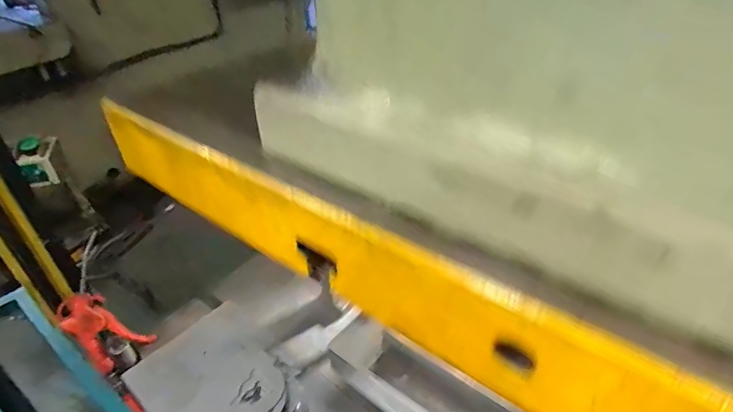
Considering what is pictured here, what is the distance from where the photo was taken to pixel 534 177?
0.709 feet

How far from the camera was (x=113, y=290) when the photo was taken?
5.219ft

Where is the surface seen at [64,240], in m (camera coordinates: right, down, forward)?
(-1.559, 0.176, 2.265)

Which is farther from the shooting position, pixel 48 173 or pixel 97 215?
pixel 97 215

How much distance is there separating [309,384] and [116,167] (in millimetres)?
2226

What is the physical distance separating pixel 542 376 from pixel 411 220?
115 millimetres

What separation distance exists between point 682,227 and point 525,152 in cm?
7.2

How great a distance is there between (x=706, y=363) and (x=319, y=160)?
0.24 meters

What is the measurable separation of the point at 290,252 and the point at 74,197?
216.9 cm

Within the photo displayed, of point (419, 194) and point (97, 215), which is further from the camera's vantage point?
point (97, 215)

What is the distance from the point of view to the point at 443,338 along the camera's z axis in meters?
0.27

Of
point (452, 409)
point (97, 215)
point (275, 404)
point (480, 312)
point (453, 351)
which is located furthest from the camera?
point (97, 215)

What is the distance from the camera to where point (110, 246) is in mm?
2574

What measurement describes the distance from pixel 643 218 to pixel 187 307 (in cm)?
75.6

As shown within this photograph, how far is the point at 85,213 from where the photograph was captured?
2271mm

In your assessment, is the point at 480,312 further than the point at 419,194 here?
No

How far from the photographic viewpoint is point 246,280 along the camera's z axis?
811 mm

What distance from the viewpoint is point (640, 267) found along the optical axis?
197mm

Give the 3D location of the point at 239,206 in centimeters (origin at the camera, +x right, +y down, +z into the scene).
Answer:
(-10.3, 0.1, 35.5)

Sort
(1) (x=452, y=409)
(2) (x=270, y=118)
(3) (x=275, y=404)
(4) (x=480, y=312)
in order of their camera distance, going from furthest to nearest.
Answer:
1. (3) (x=275, y=404)
2. (1) (x=452, y=409)
3. (2) (x=270, y=118)
4. (4) (x=480, y=312)

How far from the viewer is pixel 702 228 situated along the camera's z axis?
0.18 meters

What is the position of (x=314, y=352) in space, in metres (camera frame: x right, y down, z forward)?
(-0.084, 0.238, 0.713)

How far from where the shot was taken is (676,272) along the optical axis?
0.619 feet
